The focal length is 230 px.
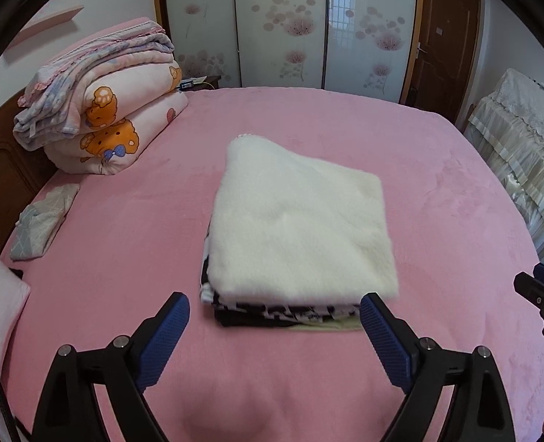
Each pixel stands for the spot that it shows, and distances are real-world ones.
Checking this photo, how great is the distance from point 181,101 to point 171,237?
0.737 m

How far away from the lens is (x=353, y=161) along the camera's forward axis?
632 millimetres

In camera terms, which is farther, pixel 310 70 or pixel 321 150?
pixel 310 70

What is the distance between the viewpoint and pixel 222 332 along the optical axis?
0.327 metres

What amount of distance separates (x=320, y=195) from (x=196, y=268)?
274 mm

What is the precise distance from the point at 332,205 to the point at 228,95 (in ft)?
3.774

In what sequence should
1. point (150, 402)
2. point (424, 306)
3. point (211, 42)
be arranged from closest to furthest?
point (150, 402) < point (424, 306) < point (211, 42)

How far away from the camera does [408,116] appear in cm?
89.7

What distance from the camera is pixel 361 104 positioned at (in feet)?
3.250

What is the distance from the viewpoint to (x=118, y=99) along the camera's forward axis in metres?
0.534

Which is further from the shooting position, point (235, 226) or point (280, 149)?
point (280, 149)

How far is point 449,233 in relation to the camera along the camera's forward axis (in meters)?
0.422

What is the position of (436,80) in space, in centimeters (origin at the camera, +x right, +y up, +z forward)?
(173.4, 152.1, 157.5)

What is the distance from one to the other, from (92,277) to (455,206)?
0.967m

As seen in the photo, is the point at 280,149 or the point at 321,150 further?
the point at 321,150

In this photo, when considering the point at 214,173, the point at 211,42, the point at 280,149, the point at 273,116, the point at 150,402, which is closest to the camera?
the point at 150,402

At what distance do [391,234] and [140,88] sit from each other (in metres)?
0.875

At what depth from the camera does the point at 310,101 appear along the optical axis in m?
1.022

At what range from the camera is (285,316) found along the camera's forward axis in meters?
0.322

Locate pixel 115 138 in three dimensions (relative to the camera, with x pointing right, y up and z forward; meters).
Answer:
(-0.556, 0.303, 0.631)

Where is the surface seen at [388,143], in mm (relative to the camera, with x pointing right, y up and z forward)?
(413, 281, 704)

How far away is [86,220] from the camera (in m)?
0.557

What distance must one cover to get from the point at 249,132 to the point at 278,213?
54.6 centimetres
